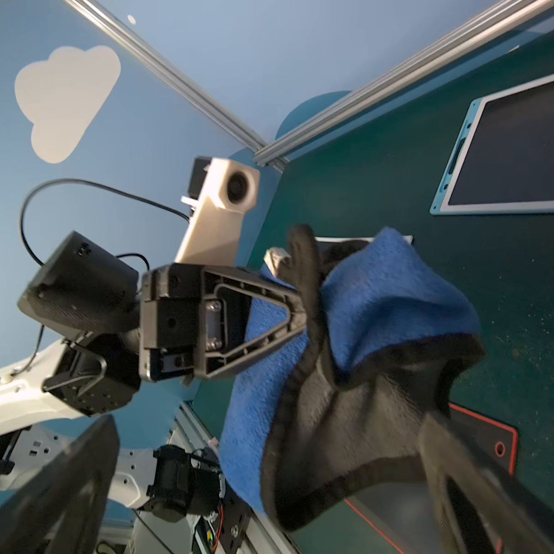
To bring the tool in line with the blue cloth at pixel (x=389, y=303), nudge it right.
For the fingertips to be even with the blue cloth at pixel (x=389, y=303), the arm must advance 4.8cm.
